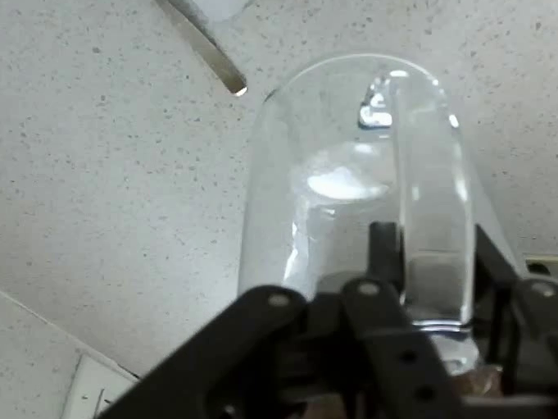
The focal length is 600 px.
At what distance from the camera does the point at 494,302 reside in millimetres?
135

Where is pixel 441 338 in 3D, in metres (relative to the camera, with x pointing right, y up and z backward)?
(0.039, -0.031, -0.144)

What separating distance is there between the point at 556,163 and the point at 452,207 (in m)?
0.308

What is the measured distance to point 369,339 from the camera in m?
0.102

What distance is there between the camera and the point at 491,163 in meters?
0.417

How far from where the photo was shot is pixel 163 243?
19.48 inches

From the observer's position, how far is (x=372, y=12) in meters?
0.348

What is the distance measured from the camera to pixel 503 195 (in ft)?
1.431

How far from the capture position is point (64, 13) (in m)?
0.364

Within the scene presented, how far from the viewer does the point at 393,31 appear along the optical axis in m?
0.355

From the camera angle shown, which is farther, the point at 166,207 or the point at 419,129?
the point at 166,207

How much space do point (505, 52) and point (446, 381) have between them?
315mm

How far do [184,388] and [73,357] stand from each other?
0.520 meters

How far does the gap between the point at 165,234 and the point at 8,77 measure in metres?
0.162

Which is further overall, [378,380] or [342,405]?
[342,405]

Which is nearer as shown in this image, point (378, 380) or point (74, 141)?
point (378, 380)

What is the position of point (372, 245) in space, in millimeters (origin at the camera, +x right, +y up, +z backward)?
(23, -9, -149)
